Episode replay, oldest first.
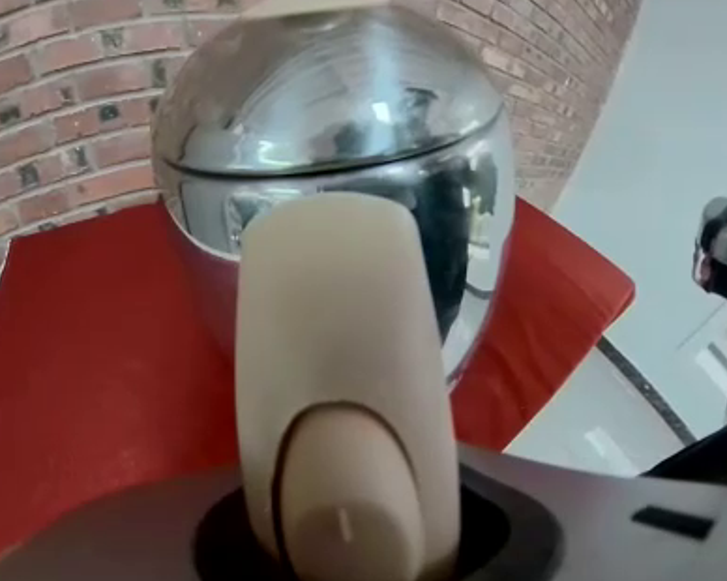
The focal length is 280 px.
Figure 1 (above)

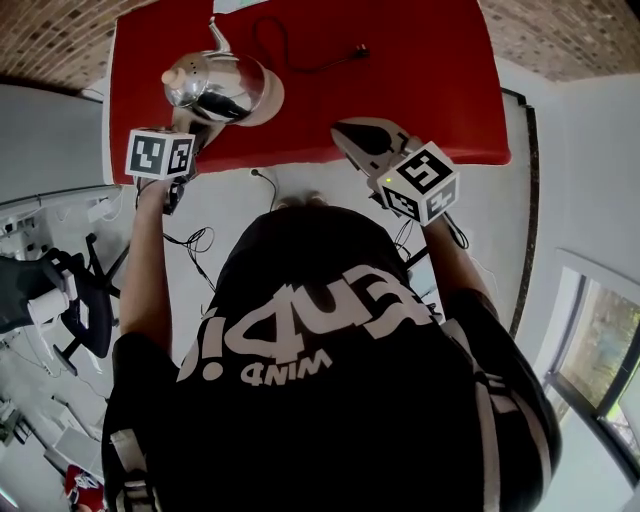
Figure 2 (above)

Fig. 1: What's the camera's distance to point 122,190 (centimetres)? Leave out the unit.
41.5

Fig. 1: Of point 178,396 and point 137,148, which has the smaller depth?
point 178,396

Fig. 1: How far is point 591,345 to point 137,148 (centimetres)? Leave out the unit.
82.0

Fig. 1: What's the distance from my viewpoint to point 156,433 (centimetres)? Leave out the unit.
20.7

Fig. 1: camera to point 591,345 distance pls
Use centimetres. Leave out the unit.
36.3

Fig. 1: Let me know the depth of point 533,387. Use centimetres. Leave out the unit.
30.3

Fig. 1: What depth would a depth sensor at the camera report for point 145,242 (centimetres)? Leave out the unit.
37.9

